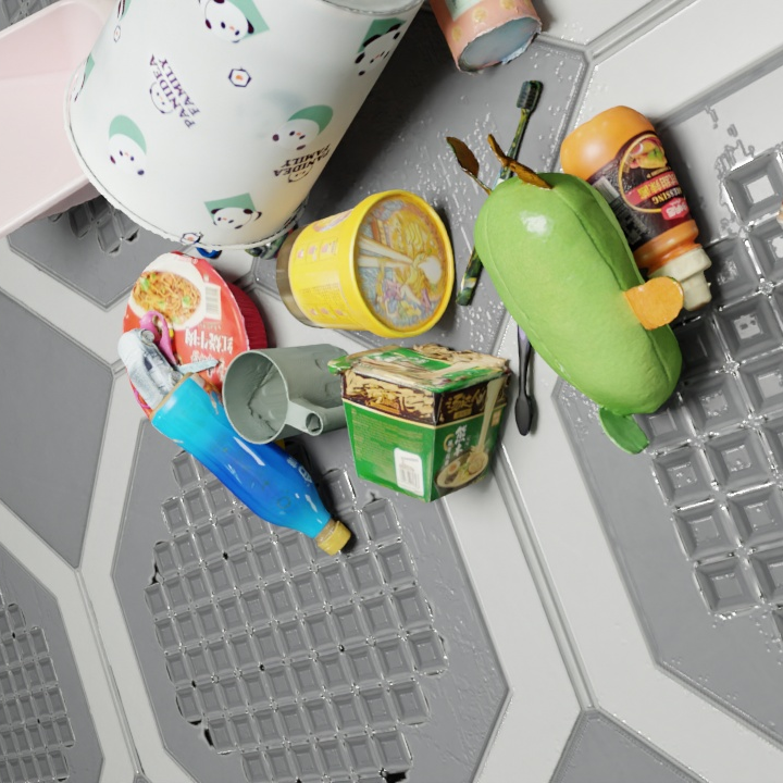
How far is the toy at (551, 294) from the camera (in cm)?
68.6
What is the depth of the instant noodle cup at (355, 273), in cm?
84.3
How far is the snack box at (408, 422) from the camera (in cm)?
81.5
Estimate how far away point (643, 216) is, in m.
0.662
